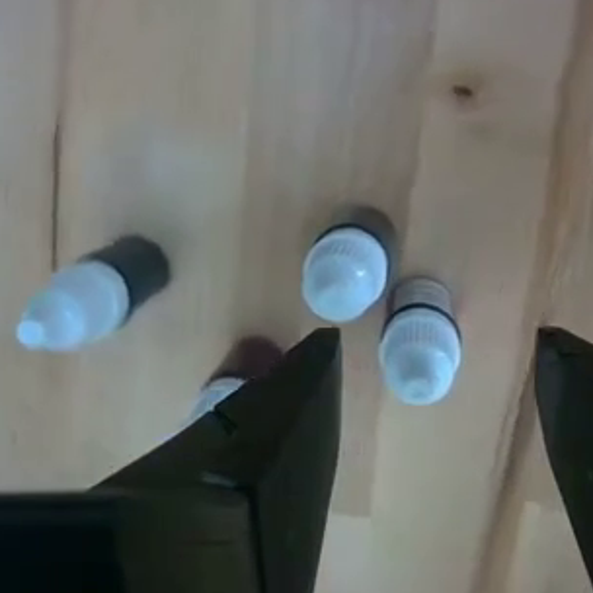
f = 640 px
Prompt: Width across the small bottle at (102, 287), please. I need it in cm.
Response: 1.8 centimetres.

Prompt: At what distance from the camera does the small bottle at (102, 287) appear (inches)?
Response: 5.6 inches.

